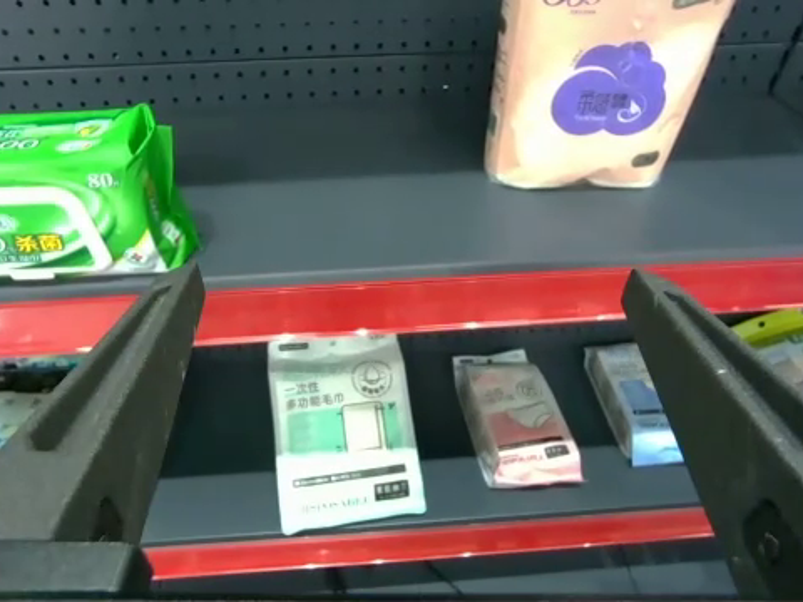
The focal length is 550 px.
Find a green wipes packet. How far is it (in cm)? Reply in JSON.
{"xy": [17, 191], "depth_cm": 34.2}
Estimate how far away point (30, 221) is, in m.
0.358
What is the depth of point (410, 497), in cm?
66.5
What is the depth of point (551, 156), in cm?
44.6
